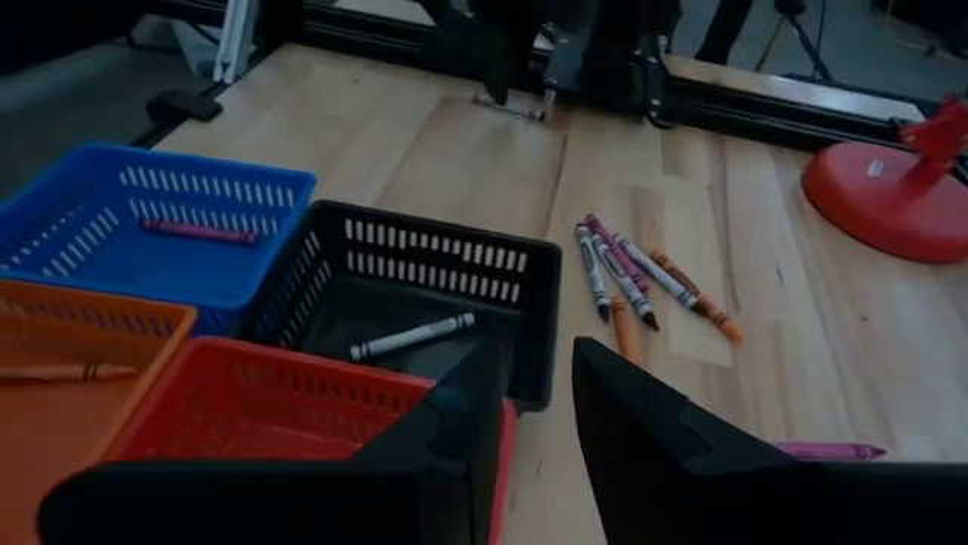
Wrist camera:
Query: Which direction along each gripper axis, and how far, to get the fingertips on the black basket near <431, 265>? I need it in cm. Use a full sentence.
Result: Shift 4.7 cm to the left, 5.0 cm down and 20.1 cm forward.
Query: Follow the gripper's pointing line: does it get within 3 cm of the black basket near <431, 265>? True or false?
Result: False
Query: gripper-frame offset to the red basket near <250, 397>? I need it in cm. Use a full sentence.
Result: 12.9 cm to the left, 8.7 cm down and 11.0 cm forward to get there.
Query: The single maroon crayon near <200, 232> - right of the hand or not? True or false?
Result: False
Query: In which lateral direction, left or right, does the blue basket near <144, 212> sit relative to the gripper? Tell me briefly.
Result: Looks like left.
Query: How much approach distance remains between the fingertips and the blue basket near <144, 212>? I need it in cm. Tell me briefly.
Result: About 23.5 cm.
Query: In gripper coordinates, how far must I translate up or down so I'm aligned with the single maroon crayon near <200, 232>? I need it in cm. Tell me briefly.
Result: The gripper should go 3.5 cm down.
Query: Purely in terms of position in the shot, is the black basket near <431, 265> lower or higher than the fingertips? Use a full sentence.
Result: The black basket near <431, 265> is higher in the shot.
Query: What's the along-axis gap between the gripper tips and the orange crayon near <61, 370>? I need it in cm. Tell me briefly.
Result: Approx. 12.4 cm.
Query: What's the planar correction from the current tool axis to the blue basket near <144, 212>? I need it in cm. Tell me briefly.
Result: Move 25.0 cm to the left and 2.3 cm down.
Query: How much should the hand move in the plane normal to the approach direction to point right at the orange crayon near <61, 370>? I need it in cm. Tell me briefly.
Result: Shift 23.4 cm to the left and 8.0 cm down.
